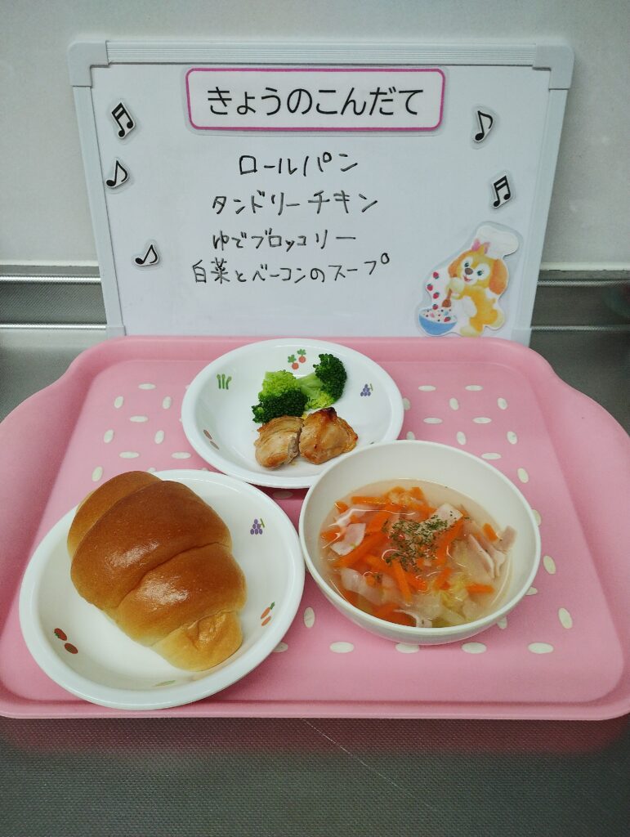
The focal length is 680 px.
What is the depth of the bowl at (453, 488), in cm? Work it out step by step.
Edge pixels: (299, 540), (540, 540)
Real size ~ 15.7 cm
Size in pixels = 540 - 299 = 241 px
Depth = focal length * real size / size in pixels = 680 * 15.7 / 241 = 44.3 cm
